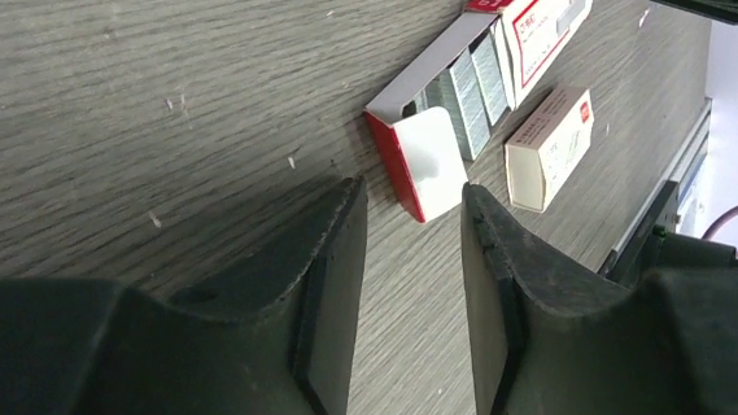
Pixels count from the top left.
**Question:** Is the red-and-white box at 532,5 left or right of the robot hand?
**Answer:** Right.

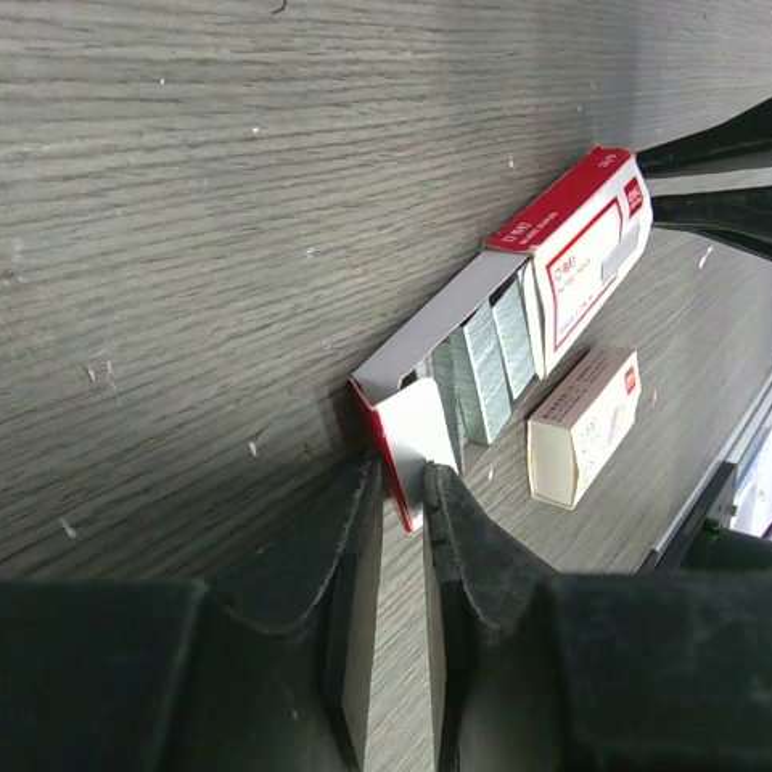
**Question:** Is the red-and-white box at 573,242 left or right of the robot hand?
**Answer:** Right.

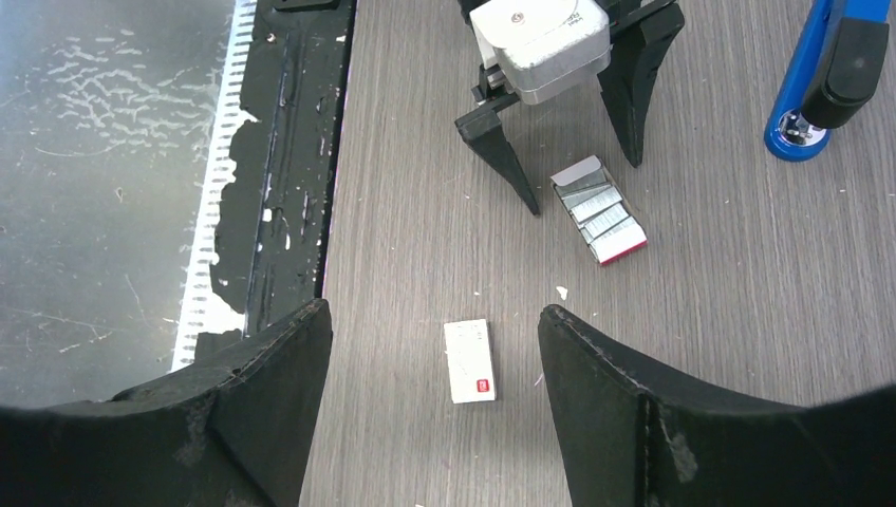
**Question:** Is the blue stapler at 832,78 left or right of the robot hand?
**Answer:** Right.

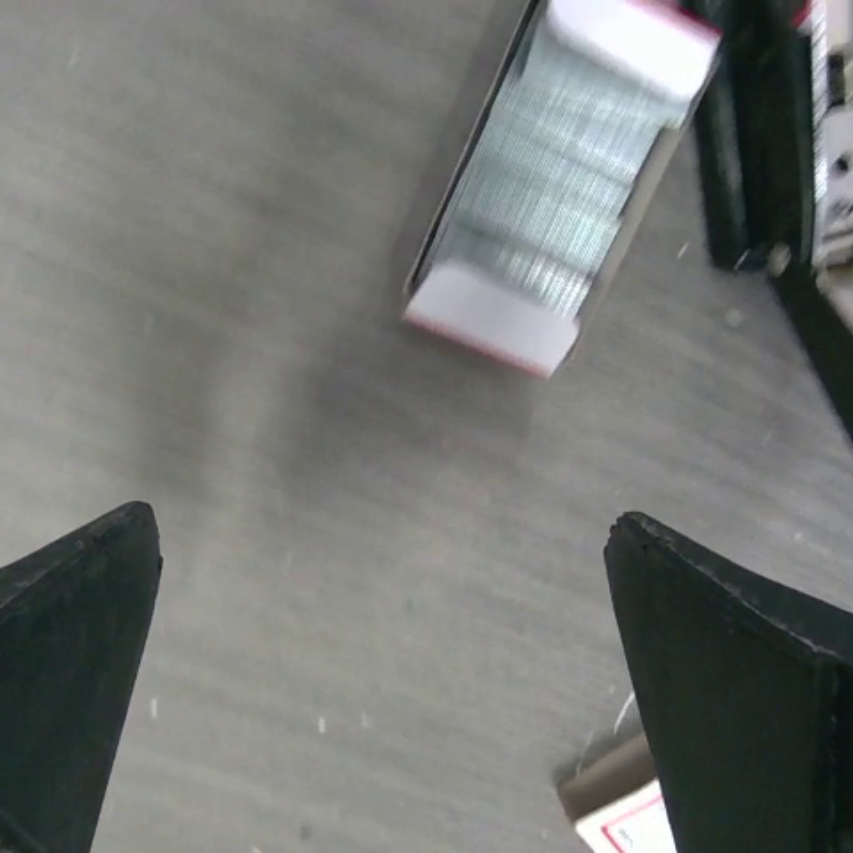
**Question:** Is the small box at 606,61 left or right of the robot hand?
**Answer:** Right.

